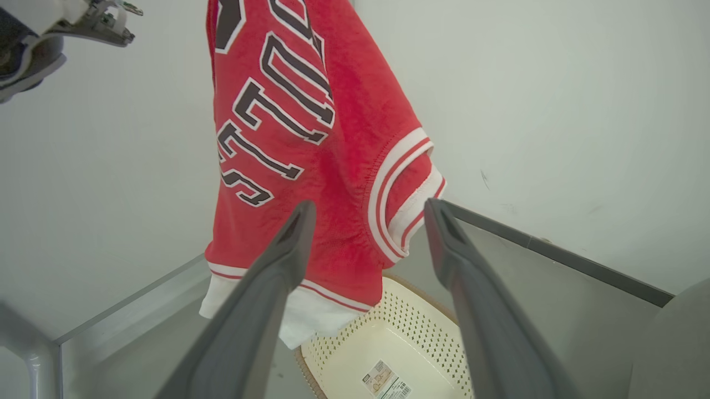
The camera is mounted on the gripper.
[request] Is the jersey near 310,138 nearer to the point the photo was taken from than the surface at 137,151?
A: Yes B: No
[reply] A
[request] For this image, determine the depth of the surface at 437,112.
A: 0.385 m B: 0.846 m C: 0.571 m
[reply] B
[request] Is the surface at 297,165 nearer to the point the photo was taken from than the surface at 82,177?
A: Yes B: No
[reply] A
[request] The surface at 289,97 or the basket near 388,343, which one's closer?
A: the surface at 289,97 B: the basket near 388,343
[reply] A
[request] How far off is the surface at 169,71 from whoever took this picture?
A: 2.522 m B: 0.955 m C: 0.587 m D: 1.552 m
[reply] C
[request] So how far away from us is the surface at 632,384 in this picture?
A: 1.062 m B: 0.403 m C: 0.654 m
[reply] B
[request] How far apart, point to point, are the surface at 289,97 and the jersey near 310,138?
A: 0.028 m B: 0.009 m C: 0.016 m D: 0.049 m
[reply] A
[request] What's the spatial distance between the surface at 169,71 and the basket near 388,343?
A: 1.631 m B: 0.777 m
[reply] B
